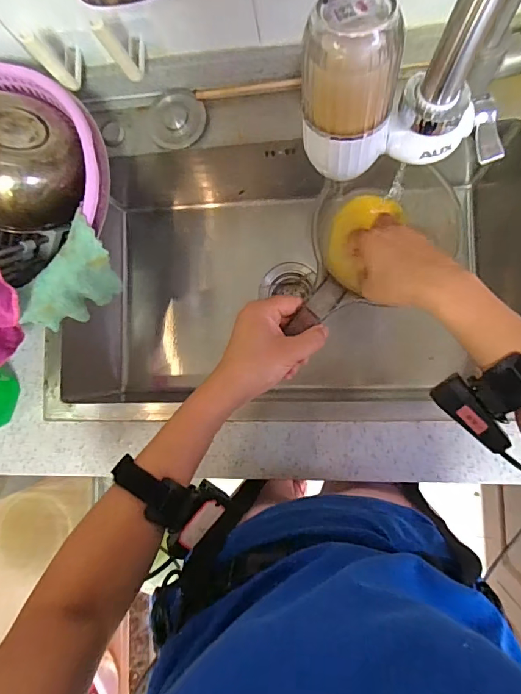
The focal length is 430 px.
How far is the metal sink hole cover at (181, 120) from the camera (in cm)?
60.7
